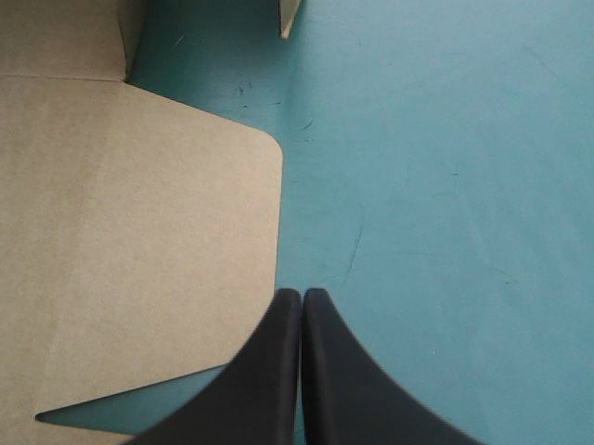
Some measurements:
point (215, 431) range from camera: 2.4 in
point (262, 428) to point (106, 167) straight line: 8.4 in
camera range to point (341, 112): 10.6 in
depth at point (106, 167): 9.7 in
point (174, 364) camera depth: 8.2 in
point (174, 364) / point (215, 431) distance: 6.3 in
